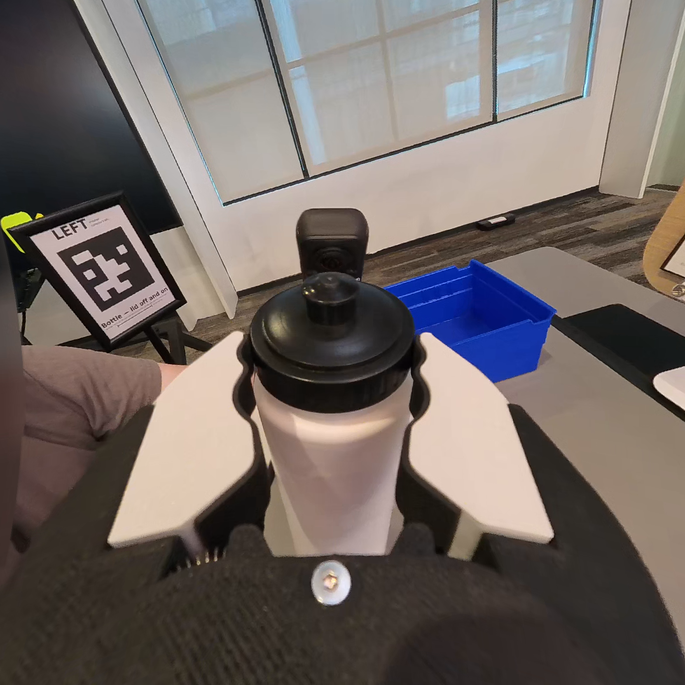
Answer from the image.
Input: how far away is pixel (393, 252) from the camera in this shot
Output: 304.8 cm
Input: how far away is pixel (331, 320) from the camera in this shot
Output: 11.9 cm
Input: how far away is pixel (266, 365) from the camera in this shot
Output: 11.6 cm
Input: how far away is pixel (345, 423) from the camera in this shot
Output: 12.3 cm
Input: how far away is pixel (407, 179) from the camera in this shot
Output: 276.8 cm
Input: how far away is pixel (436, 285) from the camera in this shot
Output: 60.6 cm
